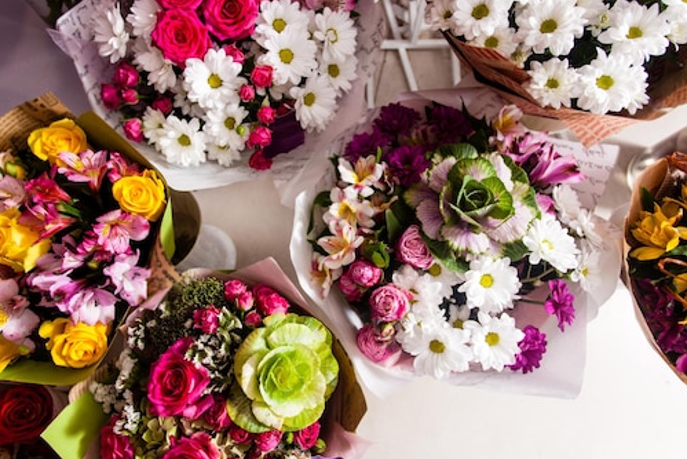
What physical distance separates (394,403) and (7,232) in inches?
25.9

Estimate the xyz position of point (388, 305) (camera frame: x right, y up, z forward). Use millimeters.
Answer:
(53, -88, 679)

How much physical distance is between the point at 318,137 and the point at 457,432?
548mm

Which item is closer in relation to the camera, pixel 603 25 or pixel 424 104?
pixel 603 25

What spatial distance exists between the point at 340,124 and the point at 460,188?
286 millimetres

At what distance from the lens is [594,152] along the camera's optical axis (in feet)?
2.65

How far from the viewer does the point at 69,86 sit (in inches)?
41.6

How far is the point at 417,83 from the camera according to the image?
1192mm

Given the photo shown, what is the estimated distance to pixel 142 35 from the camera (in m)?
0.77

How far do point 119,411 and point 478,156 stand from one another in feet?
1.82

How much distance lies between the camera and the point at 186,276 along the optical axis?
30.0 inches

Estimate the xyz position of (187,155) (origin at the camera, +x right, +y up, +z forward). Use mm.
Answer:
(-220, 105, 809)

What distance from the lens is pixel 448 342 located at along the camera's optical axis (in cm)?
70

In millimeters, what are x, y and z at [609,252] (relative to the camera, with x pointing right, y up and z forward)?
(355, -31, 786)

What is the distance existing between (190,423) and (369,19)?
605 mm

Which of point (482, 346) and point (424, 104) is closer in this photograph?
point (482, 346)

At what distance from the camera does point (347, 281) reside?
2.41 ft

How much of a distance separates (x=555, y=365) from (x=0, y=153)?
2.59 ft

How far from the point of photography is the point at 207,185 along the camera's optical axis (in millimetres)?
850

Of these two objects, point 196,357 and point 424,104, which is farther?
point 424,104

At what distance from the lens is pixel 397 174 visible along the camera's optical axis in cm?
75
